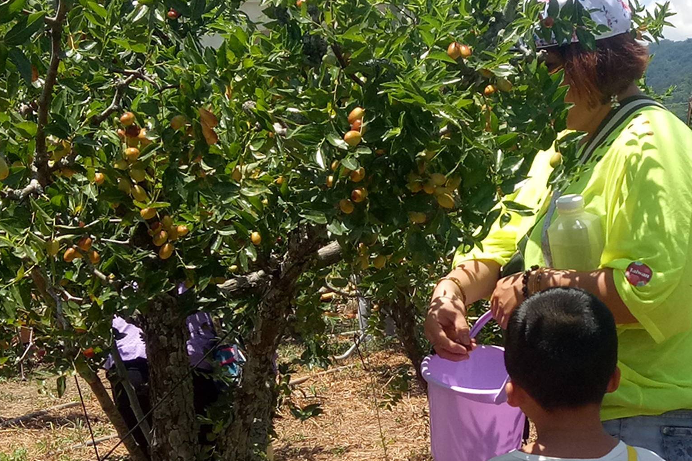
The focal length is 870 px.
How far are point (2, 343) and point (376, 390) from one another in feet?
13.3

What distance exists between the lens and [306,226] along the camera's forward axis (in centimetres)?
210

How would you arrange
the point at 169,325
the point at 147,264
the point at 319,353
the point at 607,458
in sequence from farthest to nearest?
the point at 319,353 > the point at 169,325 > the point at 147,264 > the point at 607,458

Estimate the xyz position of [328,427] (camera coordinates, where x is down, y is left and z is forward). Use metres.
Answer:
(1.33, 0.12, 5.89)

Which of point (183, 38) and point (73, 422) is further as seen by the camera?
point (73, 422)

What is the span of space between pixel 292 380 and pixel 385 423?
146 cm

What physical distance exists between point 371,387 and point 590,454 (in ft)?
17.4

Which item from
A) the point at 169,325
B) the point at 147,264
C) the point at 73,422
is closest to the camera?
the point at 147,264

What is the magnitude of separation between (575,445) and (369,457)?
12.4ft

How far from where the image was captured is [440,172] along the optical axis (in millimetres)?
1553

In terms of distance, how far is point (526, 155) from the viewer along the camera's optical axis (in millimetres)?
1607

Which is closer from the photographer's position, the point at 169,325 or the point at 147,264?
the point at 147,264

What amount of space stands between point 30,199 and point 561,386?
3.32ft

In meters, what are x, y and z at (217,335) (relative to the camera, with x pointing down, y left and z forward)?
(0.35, 0.42, 2.87)

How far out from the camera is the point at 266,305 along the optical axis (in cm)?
234

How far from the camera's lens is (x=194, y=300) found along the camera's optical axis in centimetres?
229

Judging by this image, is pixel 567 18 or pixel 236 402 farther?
pixel 236 402

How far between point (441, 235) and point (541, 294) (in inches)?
8.1

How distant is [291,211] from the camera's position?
1835 mm

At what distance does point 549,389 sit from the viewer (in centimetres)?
147

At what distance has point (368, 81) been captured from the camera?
1532 millimetres

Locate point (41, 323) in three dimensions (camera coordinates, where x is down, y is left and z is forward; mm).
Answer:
(247, 810, 2329)

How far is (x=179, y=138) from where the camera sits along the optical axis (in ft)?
5.53
